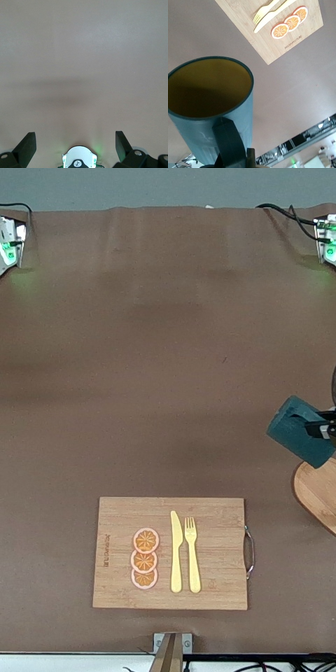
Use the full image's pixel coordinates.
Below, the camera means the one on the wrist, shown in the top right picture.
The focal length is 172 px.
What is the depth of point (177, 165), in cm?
114.0
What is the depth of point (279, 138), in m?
1.47
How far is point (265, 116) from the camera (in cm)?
103.1
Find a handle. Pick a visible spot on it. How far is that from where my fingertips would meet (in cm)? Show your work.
Where the fingertips would meet: at (236, 164), depth ~ 16.4 cm
Handle: at (229, 144), depth ~ 12.1 cm
Ahead = object depth - fingertip depth = 12.1 - 16.4 = -4.3 cm
Right of the fingertips ~ -0.3 cm
Down from the fingertips ~ -3.0 cm
Total distance = sqrt(ahead**2 + right**2 + down**2) = sqrt((-4.3)**2 + (-0.3)**2 + (-3.0)**2) = 5.3 cm
